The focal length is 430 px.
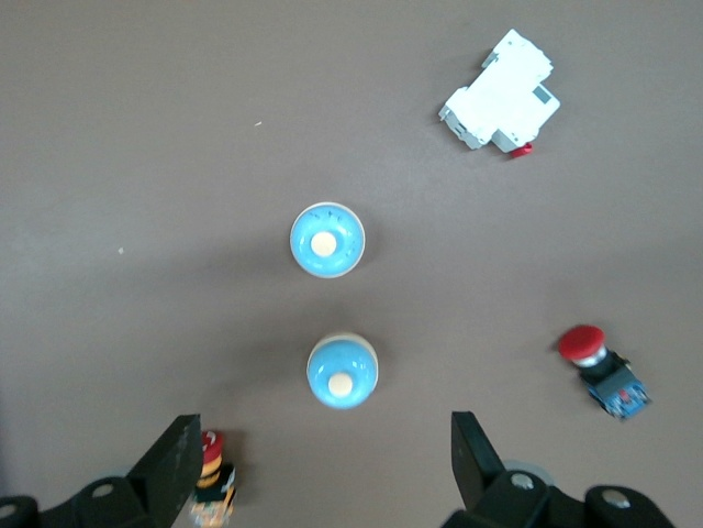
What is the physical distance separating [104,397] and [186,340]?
0.325 feet

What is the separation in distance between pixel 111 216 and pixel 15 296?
120 mm

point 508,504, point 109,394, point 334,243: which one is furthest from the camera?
point 109,394

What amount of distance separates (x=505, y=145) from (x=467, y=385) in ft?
0.689

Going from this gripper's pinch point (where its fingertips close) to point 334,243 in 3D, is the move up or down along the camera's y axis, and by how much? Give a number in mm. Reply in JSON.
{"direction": "up", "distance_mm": 77}

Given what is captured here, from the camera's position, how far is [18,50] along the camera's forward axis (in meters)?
0.359

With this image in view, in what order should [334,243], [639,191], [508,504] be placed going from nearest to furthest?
[508,504] < [334,243] < [639,191]

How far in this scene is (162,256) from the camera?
1.239 ft

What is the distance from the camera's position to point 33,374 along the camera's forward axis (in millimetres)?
396

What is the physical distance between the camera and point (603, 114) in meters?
0.349

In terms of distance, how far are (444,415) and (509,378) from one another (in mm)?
67

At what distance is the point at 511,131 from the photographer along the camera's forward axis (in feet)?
1.052

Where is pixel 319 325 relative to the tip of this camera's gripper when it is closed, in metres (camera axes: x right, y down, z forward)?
(-0.020, -0.007, 0.218)

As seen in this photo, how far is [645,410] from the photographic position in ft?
1.250

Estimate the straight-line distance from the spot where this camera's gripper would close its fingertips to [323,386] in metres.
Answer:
0.191

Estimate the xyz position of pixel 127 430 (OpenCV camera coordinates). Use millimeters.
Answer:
(-215, 156, 400)

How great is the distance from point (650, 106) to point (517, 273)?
0.569 feet

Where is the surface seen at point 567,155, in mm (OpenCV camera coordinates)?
(179, -92, 355)

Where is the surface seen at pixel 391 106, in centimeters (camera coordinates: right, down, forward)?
(3.1, -13.3, 35.5)

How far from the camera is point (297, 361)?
0.386 meters

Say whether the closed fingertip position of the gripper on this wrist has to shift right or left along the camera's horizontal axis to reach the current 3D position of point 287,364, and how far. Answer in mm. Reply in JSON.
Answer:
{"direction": "left", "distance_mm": 50}

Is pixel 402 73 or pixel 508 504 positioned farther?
pixel 402 73

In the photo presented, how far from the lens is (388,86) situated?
1.158 ft

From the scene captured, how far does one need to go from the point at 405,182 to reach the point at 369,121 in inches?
2.32

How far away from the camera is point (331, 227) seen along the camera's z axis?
1.099ft

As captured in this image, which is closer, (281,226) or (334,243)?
(334,243)

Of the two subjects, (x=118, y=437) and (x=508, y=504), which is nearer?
(x=508, y=504)
